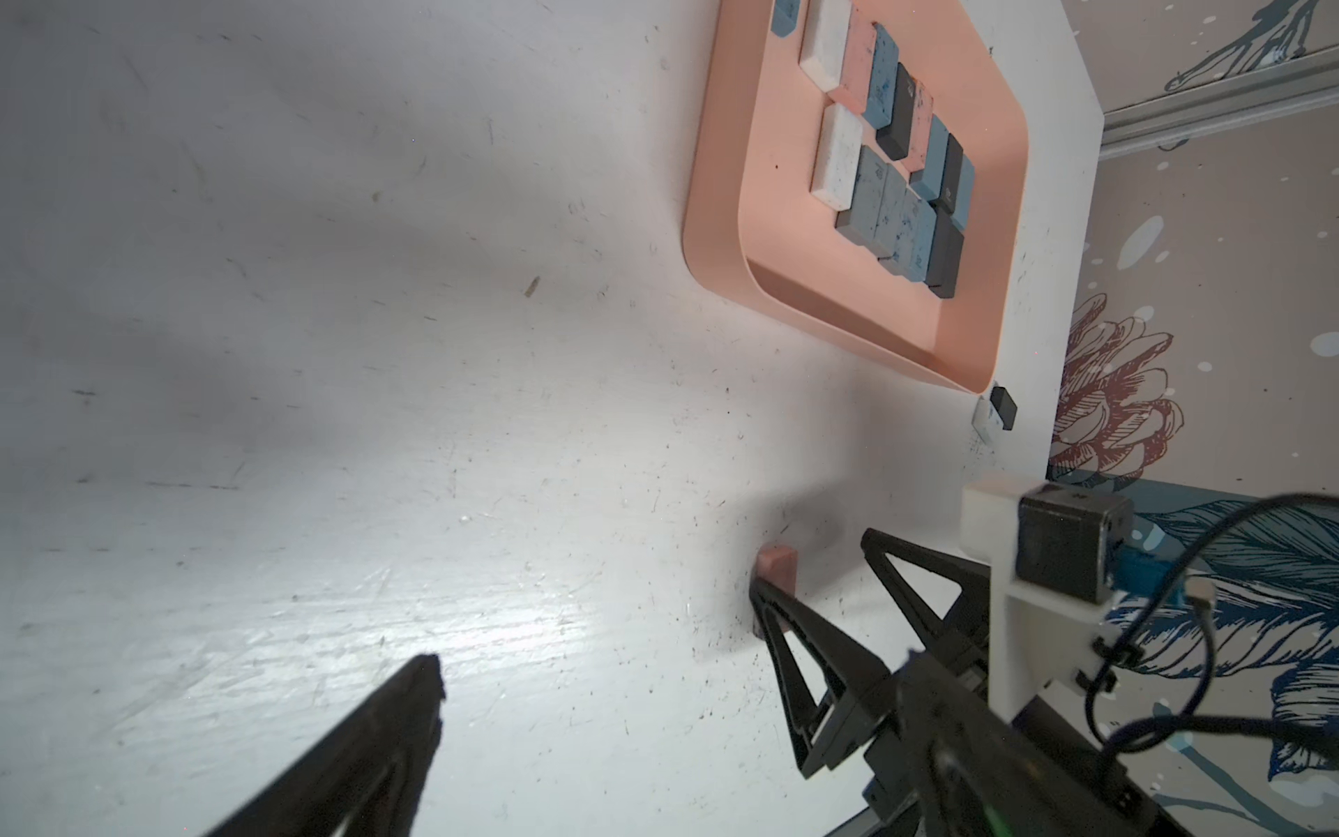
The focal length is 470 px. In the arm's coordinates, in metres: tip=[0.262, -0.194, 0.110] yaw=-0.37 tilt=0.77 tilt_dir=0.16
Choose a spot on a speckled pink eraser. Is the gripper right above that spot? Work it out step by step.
Speckled pink eraser: at (923, 114)
Spot straight below the gripper: (495, 535)
Offset right in the image ≈ 0.276 m
Offset up in the image ≈ 0.204 m
Image right, in the arm's axes = (cos(yaw), sin(yaw)) = (cos(-0.37), sin(-0.37)) = (0.932, -0.362)
Image up, in the arm's axes = (-sin(yaw), cos(yaw)) = (0.362, 0.932)
Move = offset right · image right + offset up · image up = 0.276 · (0.932, -0.362) + 0.204 · (0.362, 0.932) = (0.331, 0.090) m
Target = tip + move = (0.262, -0.194) + (0.331, 0.090) = (0.593, -0.104) m
Distance to move = √(0.331² + 0.090²) = 0.343 m
Lined up (within 0.02 m)? 0.343 ≥ 0.02, so no
